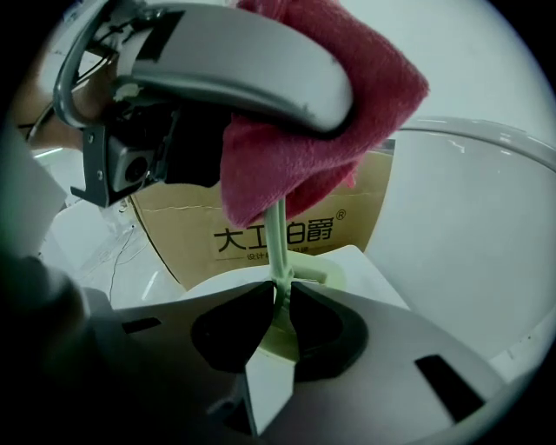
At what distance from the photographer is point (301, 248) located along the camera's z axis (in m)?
0.44

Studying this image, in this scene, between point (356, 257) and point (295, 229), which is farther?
point (295, 229)

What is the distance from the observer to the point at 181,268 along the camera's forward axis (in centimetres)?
38.8

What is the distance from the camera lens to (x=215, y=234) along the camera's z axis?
1.148ft

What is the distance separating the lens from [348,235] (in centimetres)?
44.3

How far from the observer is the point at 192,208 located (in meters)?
0.30

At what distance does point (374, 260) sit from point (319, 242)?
190mm

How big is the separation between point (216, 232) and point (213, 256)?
0.327ft

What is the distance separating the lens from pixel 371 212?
405 millimetres

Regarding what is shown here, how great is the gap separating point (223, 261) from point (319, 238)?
32.9 cm

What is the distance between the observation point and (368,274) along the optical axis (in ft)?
0.79

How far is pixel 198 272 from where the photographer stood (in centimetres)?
40.9

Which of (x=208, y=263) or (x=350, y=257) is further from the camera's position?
(x=208, y=263)

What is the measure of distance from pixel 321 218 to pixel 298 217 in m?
0.08

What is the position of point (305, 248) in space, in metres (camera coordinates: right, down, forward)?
(0.092, 0.102, 0.446)

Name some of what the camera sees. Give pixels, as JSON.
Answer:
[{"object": "toilet brush", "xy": [275, 239]}]

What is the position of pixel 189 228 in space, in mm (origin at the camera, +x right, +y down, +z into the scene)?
(-250, 26, 326)

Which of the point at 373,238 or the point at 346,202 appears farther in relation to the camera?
the point at 346,202
